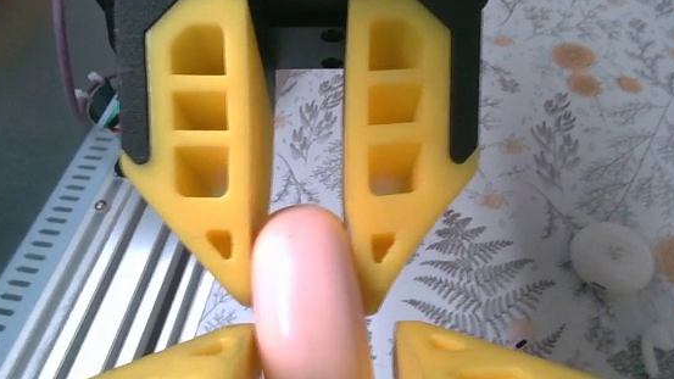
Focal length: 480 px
Closer to the jaws, the case at (308, 372) or is it the pale round earbud at (611, 254)?
The case.

